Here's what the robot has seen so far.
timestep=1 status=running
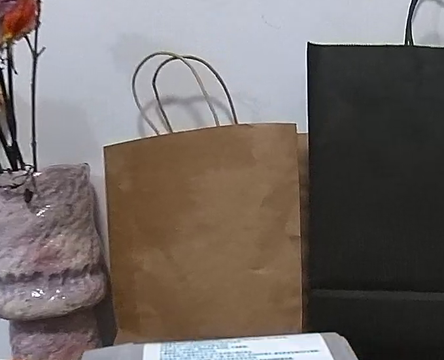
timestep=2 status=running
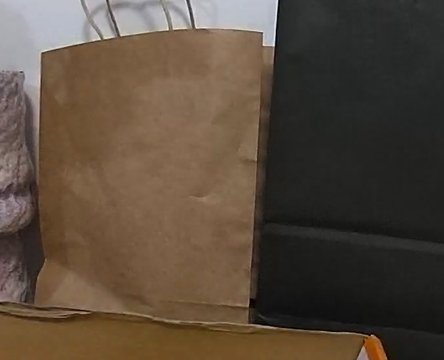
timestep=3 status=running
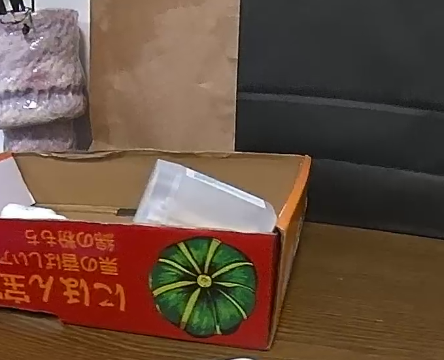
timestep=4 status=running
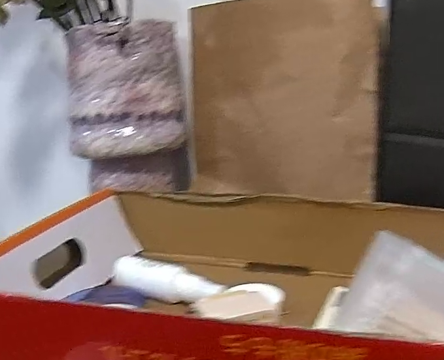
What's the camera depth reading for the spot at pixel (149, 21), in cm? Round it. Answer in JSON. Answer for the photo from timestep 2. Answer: {"value_cm": 44}
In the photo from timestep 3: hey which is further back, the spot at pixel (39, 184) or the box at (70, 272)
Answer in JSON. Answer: {"value": "spot at pixel (39, 184)"}
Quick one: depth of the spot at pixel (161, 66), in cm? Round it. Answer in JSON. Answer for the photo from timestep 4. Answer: {"value_cm": 51}
